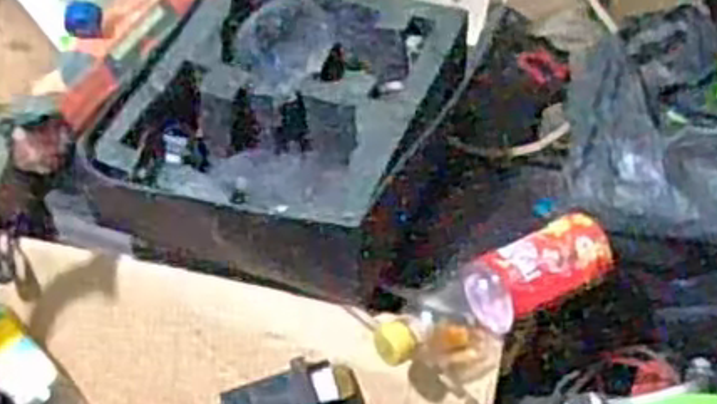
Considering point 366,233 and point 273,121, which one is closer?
point 366,233

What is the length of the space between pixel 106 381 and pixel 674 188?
46.5 centimetres

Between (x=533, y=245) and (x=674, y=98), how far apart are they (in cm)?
20.0

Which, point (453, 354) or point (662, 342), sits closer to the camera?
point (453, 354)

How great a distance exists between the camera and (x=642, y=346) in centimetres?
88.5

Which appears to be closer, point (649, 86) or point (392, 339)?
point (392, 339)

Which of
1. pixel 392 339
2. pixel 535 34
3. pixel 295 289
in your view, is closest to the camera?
pixel 392 339

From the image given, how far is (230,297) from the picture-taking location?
0.82m

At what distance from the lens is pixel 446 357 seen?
0.78m

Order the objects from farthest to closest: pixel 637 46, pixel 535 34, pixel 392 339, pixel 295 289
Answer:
1. pixel 535 34
2. pixel 637 46
3. pixel 295 289
4. pixel 392 339

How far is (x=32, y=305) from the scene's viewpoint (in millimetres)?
872

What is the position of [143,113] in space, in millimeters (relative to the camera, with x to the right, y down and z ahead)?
(-163, -67, 815)

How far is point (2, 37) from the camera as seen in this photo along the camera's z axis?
0.95 m

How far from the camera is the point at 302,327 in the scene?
812mm

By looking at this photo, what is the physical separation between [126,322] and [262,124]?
7.39 inches

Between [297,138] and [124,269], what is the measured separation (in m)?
0.17

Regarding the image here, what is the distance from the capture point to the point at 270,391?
0.77 metres

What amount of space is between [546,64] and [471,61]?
12.1cm

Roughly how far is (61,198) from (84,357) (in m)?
0.14

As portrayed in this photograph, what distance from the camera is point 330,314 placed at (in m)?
0.80

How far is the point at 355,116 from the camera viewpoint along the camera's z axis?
0.80 meters

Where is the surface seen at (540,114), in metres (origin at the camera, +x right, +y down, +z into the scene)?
(0.155, -0.074, 0.926)

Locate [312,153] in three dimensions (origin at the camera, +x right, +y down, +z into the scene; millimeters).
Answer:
(-36, -38, 842)
